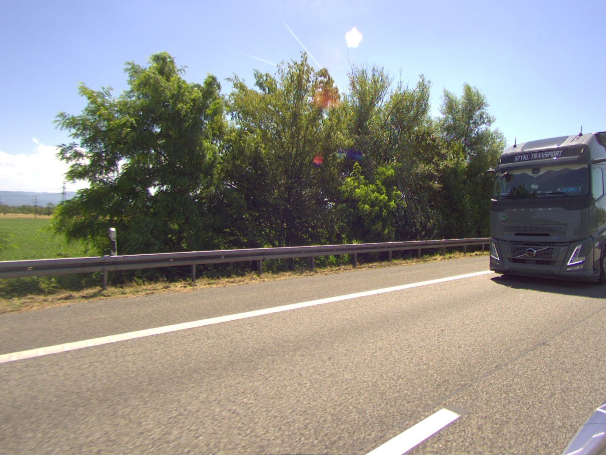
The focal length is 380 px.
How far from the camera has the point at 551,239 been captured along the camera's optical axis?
9.29 metres

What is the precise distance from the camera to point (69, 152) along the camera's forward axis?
10433 millimetres

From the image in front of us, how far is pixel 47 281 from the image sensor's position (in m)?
8.96

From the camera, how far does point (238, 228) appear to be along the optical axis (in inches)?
525

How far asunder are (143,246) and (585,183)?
38.0 ft

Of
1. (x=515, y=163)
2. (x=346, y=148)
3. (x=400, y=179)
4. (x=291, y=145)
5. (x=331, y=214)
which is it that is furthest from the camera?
(x=400, y=179)

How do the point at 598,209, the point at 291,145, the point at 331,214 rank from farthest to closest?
the point at 331,214, the point at 291,145, the point at 598,209

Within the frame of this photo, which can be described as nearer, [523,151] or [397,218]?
[523,151]

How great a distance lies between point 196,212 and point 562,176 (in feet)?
36.6

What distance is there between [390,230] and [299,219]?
4.93 metres

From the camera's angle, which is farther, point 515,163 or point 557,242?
point 515,163

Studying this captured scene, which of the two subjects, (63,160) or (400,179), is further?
(400,179)

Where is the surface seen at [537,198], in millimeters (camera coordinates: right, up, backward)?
(6027, 704, -9577)

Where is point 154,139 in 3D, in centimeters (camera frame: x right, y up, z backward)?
(-451, 257, -1143)

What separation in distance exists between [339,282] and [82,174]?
7.94 m

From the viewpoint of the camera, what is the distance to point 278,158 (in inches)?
591

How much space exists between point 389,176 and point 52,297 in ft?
45.5

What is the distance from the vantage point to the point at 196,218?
12216mm

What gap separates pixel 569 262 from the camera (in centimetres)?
896

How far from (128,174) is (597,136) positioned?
41.7ft

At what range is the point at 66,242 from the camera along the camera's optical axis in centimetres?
1127

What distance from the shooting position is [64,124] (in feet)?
33.8

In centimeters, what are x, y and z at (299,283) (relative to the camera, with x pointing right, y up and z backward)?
(-8, -133, -939)
